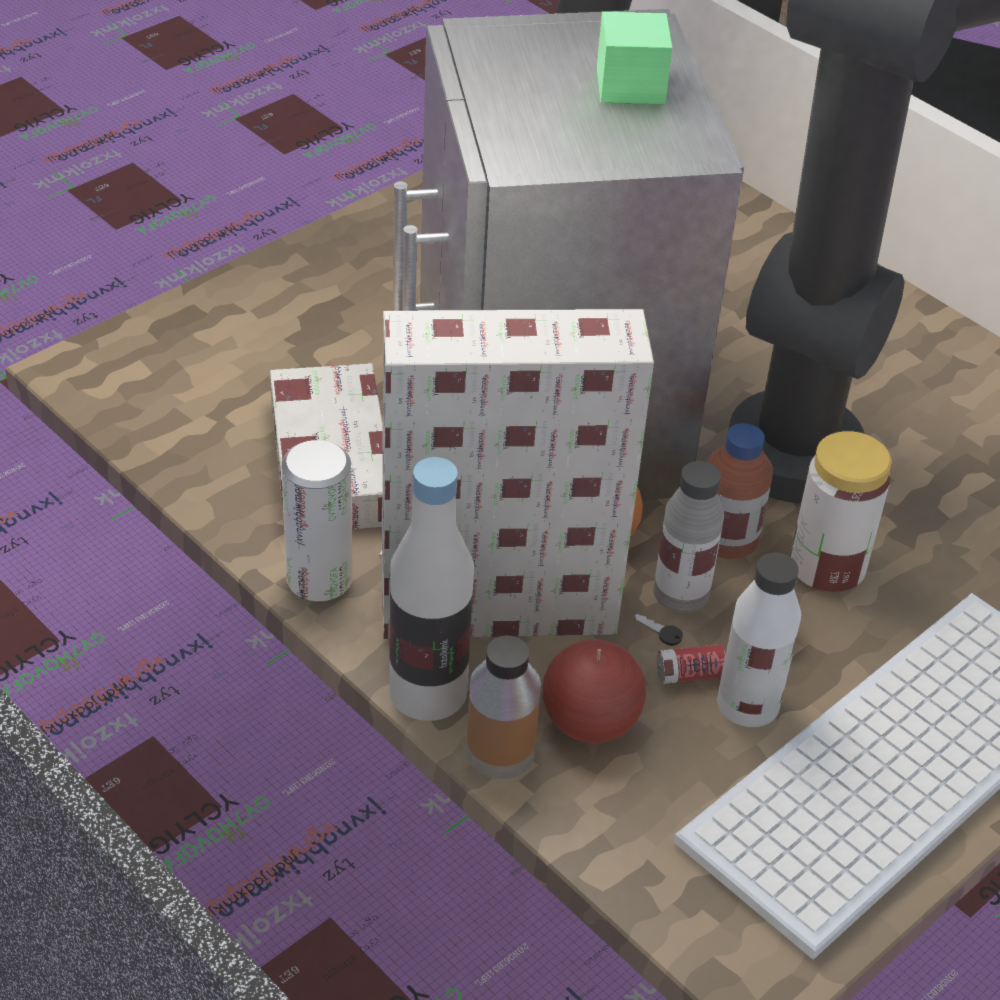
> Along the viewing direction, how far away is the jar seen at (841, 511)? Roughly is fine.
Around 1.5 m.
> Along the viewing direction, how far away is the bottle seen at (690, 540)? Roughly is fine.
Around 1.5 m.
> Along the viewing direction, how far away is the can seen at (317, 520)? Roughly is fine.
Around 1.4 m.
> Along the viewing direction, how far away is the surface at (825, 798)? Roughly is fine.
Around 1.4 m.
